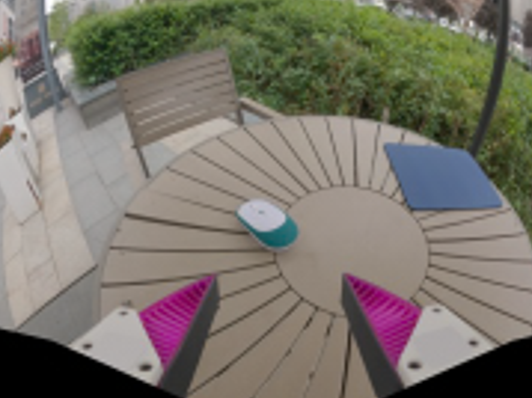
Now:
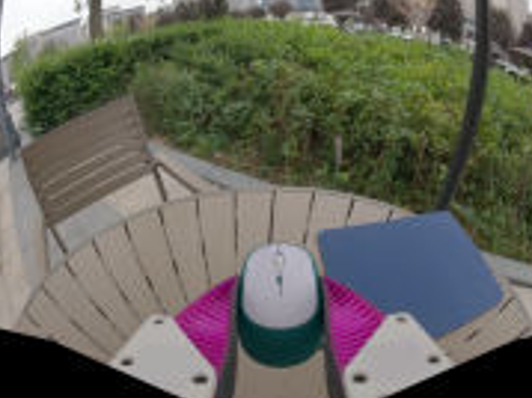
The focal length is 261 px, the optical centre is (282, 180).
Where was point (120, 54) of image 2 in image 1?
[180, 16]
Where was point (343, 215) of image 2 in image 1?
[398, 139]
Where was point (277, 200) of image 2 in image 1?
[355, 125]
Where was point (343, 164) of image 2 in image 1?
hidden
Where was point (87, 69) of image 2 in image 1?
[147, 28]
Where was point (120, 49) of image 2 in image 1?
[180, 11]
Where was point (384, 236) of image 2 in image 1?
[424, 153]
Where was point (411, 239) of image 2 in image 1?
[441, 158]
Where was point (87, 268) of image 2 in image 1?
[215, 154]
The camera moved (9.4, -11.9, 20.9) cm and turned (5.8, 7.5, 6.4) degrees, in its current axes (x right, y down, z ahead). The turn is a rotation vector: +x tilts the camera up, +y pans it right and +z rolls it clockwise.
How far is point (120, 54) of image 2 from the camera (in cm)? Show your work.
Same point in image 1: (180, 16)
Lens distortion: too large to triangulate
Estimated depth ≈ 238.9 cm
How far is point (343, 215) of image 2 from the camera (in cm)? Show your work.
Same point in image 1: (398, 139)
Lens distortion: too large to triangulate
Estimated depth ≈ 40.7 cm
